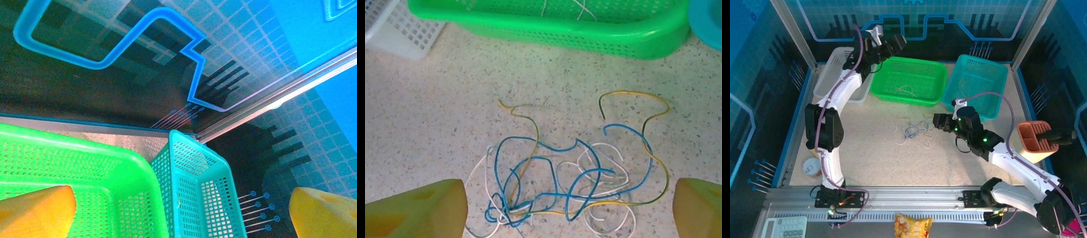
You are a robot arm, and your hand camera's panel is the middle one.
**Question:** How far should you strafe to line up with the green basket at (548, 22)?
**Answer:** 0.6 in left.

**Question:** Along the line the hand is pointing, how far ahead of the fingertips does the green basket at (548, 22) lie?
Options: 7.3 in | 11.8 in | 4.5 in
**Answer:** 7.3 in

